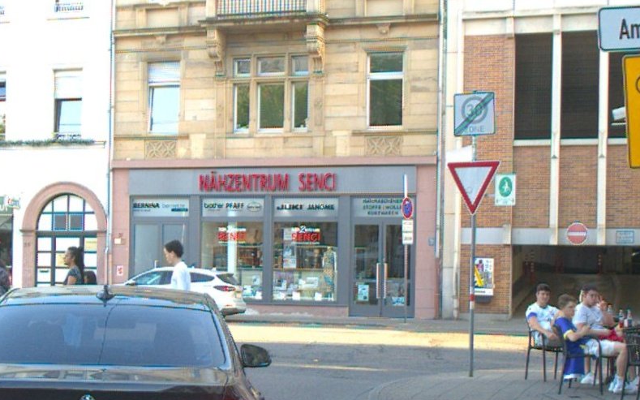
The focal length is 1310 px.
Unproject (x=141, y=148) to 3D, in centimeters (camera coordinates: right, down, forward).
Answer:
(-574, -160, 4204)

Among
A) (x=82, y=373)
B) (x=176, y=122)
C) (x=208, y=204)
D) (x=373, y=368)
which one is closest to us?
(x=82, y=373)

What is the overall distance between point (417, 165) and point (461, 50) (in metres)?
3.44

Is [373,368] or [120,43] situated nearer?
[373,368]

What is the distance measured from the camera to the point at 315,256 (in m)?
43.4

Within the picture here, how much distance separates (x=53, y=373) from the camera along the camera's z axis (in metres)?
5.79

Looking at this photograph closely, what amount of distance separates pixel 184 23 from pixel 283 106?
249 inches

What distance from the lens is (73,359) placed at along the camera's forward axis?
19.2 feet

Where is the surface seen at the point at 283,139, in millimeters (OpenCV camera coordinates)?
(-1154, -1791, 40823)

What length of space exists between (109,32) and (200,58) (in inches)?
133

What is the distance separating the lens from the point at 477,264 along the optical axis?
127ft

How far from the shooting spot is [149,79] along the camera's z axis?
139 feet

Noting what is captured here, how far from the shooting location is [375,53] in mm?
40315

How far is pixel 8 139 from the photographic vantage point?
43.3m

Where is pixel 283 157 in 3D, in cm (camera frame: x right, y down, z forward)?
(-113, -125, 4066)

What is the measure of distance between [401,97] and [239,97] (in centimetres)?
622

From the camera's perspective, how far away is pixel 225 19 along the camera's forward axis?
40393 millimetres

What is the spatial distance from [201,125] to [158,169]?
193 centimetres

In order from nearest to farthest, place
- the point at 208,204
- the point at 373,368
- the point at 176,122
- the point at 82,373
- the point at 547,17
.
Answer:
the point at 82,373 → the point at 373,368 → the point at 547,17 → the point at 208,204 → the point at 176,122

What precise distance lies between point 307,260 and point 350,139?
4986mm

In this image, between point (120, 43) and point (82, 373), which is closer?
point (82, 373)

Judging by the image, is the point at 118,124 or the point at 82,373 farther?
the point at 118,124

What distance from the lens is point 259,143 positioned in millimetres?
40953
